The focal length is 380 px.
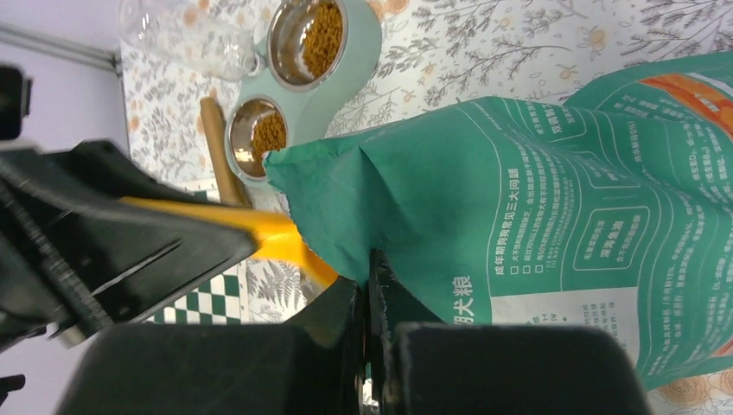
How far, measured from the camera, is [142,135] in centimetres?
76.4

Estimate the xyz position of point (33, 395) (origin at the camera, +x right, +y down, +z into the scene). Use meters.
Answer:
(-0.611, 0.333, 0.673)

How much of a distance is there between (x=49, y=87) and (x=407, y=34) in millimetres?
760

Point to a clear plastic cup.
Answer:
(186,35)

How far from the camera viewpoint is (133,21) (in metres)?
0.385

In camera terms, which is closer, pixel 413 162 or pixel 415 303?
pixel 415 303

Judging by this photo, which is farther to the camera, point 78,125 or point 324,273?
point 78,125

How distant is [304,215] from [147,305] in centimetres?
11.6

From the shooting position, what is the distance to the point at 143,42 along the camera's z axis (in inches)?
15.71

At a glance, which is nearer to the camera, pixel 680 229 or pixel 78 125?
pixel 680 229

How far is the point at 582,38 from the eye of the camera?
37.5 centimetres

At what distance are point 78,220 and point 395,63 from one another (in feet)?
1.296

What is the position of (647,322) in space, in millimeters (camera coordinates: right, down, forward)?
(125, 49, 166)

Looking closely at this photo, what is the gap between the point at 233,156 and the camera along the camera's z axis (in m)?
0.557

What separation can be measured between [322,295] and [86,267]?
0.151 m

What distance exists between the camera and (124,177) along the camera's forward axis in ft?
0.702

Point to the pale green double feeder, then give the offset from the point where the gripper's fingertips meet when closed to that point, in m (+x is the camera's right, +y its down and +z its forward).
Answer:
[322, 36], offset (-0.063, -0.253, 0.351)

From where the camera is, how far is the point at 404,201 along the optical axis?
0.482 feet

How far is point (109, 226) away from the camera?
18.1 centimetres
